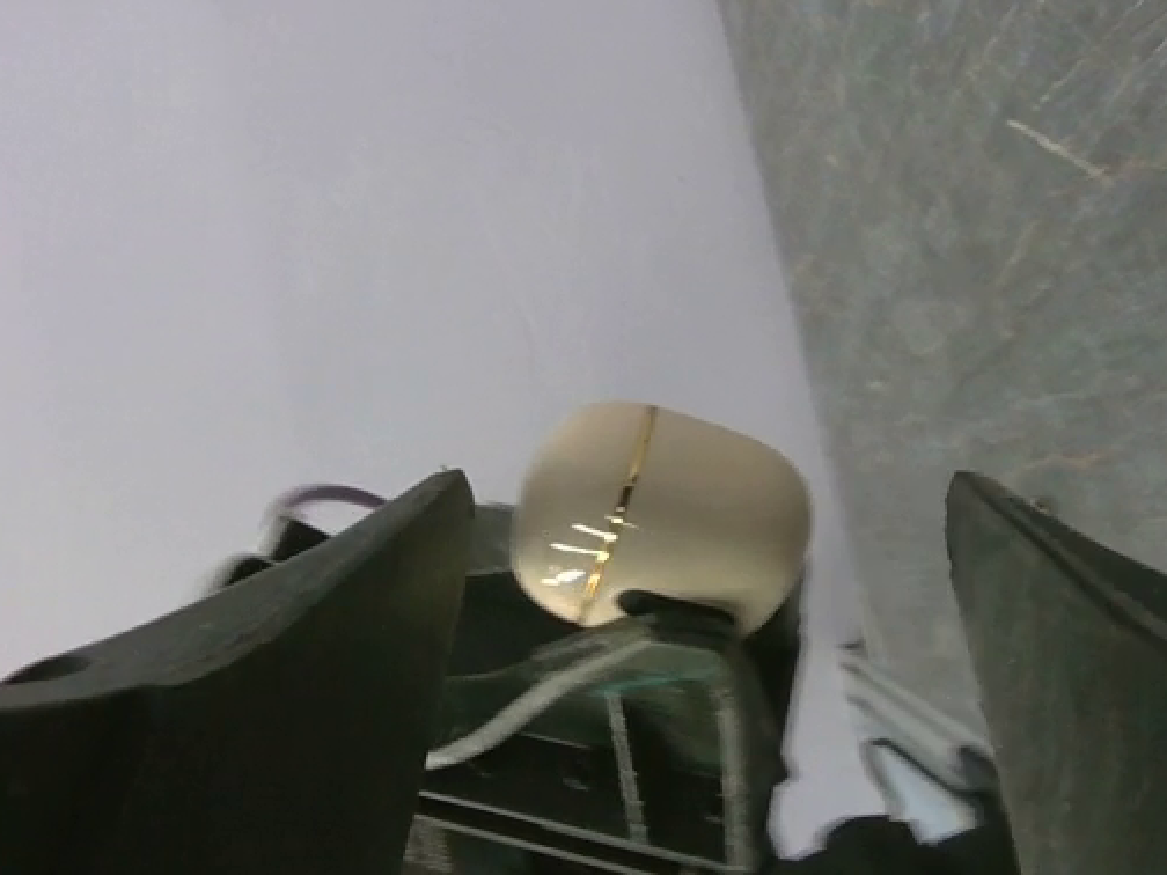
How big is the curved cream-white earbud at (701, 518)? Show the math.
True span ≈ 4.5 cm
Edges: (516, 510), (808, 523)
Span in the image = √((808 - 516)² + (523 - 510)²) = 292 px
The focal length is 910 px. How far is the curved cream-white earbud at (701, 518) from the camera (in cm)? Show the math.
Depth = focal length × true span / span in the image = 910 × 4.5 / 292 = 14.0 cm
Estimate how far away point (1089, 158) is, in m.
0.350
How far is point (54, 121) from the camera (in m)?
0.685
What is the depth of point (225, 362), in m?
0.700
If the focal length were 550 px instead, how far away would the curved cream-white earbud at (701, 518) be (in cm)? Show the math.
Depth = focal length × true span / span in the image = 550 × 4.5 / 292 = 8.5 cm
